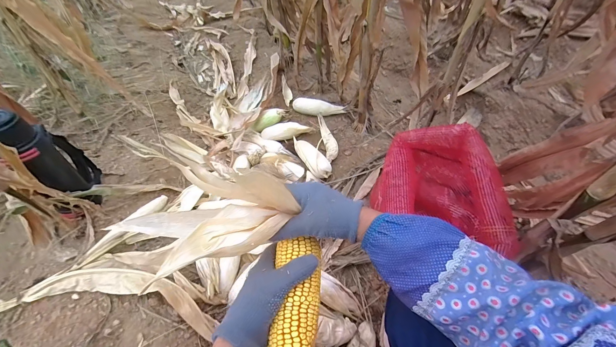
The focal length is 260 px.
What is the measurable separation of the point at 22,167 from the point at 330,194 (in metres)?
0.715

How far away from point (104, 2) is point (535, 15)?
2.756 meters

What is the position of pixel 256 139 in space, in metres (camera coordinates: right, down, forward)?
(-0.211, -0.138, 1.060)

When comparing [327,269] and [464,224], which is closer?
[464,224]

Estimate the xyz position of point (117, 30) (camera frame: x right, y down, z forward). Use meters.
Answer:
(-1.300, -0.974, 1.771)

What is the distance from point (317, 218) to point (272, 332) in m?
0.130

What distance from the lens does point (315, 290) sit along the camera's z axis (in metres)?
0.305

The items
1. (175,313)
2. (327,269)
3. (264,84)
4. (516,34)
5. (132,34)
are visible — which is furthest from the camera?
(132,34)

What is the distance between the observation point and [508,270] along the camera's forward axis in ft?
0.855

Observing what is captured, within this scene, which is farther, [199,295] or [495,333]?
[199,295]

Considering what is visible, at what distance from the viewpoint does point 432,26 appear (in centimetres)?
143.7

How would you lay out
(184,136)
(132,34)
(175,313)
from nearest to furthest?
1. (175,313)
2. (184,136)
3. (132,34)

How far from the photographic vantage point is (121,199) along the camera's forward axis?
2.724 ft

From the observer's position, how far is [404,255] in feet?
0.888

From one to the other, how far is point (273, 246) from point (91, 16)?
217.4cm

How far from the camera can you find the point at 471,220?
1.779ft

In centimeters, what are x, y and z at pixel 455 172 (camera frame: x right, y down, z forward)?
(38.1, -0.1, 67.0)

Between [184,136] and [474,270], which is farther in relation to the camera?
[184,136]

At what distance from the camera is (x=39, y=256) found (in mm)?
700

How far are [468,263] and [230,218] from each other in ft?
0.778

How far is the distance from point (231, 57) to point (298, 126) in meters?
0.930

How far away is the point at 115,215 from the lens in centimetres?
77.8

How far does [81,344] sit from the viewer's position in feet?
1.839
